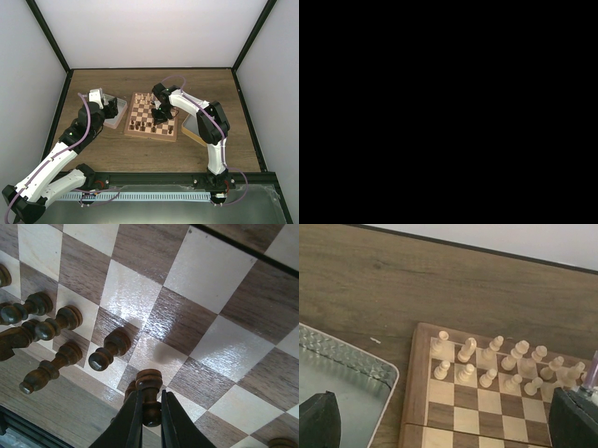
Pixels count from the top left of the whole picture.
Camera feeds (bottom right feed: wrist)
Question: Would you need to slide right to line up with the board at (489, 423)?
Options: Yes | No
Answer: Yes

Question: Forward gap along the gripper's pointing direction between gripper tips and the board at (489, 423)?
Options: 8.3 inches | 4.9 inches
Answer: 8.3 inches

